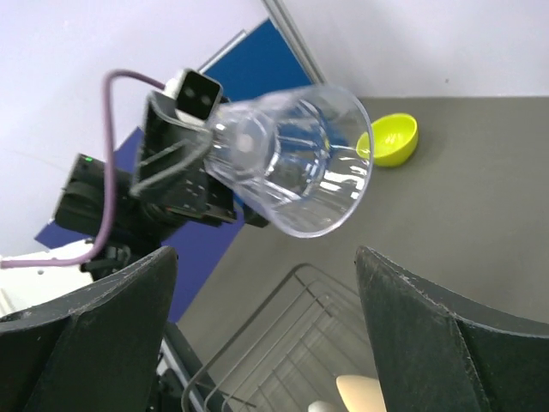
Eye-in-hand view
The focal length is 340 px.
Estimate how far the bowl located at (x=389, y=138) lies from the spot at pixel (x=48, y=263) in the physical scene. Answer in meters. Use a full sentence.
In the real scene, the spot at pixel (x=48, y=263) and the bowl located at (x=389, y=138) are separated by 0.588 meters, point to point.

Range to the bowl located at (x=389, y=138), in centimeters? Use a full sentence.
The estimated depth of the bowl located at (x=389, y=138) from the camera is 65.6 centimeters.

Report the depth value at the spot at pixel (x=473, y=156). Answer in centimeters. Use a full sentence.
The spot at pixel (x=473, y=156) lies at roughly 55.5 centimeters from the camera.

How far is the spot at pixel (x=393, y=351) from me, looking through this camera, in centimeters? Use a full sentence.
Looking through the camera, the spot at pixel (x=393, y=351) is about 10.5 centimeters away.

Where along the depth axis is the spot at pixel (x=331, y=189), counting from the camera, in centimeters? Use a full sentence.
The z-distance from the camera to the spot at pixel (x=331, y=189) is 19.4 centimeters.

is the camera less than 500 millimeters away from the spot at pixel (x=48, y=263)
yes

